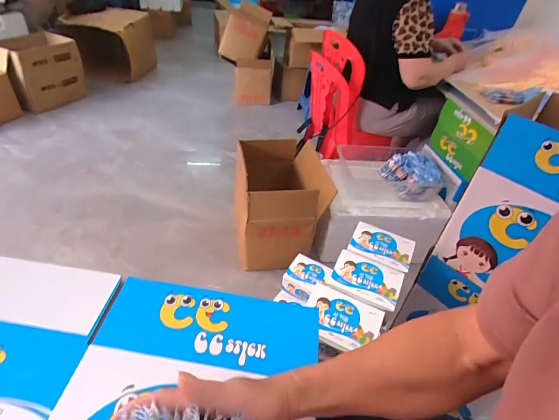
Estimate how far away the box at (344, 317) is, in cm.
64.3
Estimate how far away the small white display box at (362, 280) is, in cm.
73.6
